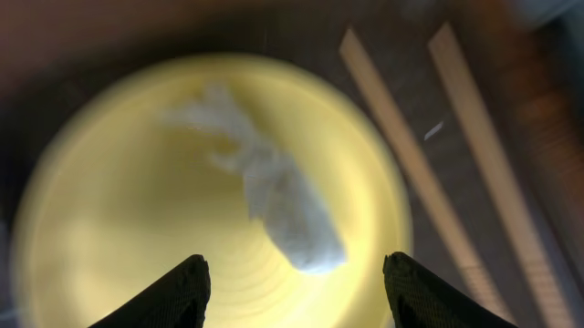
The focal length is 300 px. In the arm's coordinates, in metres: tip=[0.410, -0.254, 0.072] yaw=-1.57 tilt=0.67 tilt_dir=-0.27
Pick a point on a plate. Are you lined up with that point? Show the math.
Plate: pixel (130, 205)
Going straight down, the gripper lands at: (266, 248)
Gap right in the image ≈ -0.072 m
Gap up in the image ≈ 0.023 m
Image right, in the arm's axes = (cos(yaw), sin(yaw)) = (cos(-1.57), sin(-1.57)) = (0.001, -1.000)
Image up, in the arm's axes = (-sin(yaw), cos(yaw)) = (1.000, 0.001)
Move = gap right * image right + gap up * image up = -0.072 * (0.001, -1.000) + 0.023 * (1.000, 0.001) = (0.023, 0.072) m
Goal = tip + move = (0.410, -0.254) + (0.023, 0.072) = (0.433, -0.182) m
Length of the move = sqrt(0.023^2 + 0.072^2) = 0.076 m
Lined up (within 0.02 m)? 0.076 >= 0.02, so no
